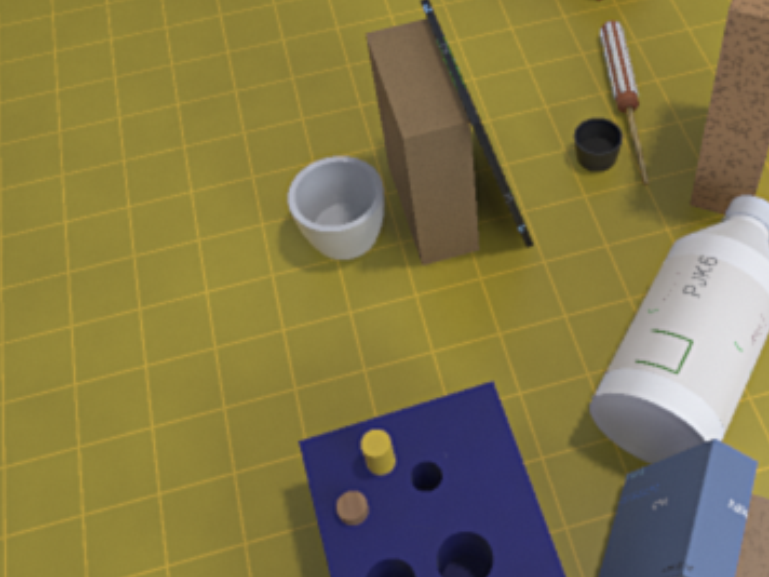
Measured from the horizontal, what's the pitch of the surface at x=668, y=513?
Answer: 62°.
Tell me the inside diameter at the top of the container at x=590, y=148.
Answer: 1.1 inches.
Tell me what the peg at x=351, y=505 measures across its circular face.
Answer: 0.5 inches.
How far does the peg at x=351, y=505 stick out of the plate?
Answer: 0.3 inches.
